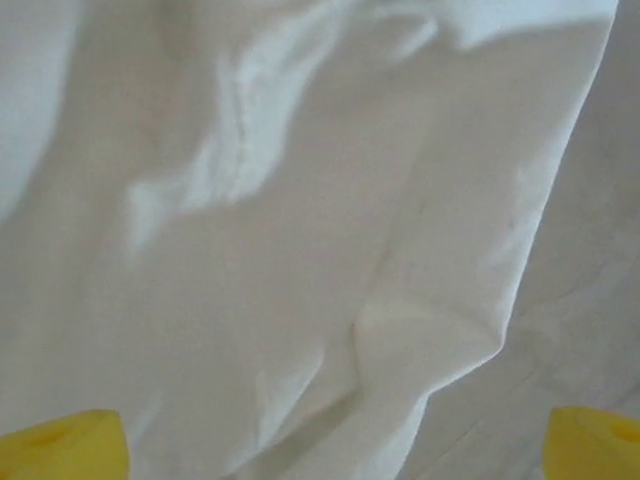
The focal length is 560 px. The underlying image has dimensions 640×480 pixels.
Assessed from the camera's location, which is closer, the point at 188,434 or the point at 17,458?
the point at 17,458

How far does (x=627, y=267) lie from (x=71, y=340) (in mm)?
288

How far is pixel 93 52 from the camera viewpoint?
0.204 meters

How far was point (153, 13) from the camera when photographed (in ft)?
0.691

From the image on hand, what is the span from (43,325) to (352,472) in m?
0.146

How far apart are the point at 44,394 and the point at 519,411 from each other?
0.224m

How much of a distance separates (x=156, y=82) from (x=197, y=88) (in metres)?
0.016

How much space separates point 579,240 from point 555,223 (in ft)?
0.065

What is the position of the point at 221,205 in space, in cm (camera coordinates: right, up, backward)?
(-4.0, 1.4, -22.5)

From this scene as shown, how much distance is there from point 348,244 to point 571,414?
165 mm

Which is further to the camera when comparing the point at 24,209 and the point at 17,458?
the point at 24,209

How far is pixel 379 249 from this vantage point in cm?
25.0

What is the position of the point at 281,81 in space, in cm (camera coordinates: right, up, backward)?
(-1.6, 6.6, -22.8)

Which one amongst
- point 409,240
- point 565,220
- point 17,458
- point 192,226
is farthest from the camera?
point 565,220

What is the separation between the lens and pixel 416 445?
26.6cm

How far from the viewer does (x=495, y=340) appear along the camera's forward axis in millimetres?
210

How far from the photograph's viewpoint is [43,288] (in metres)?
0.203

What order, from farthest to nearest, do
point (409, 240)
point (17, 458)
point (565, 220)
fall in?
point (565, 220) > point (409, 240) > point (17, 458)

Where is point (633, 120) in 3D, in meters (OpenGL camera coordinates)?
(0.176, 0.067, -0.305)

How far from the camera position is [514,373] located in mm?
286

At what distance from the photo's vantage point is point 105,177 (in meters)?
0.208

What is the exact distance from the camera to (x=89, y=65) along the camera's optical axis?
20.4cm

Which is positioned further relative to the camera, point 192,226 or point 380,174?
point 380,174
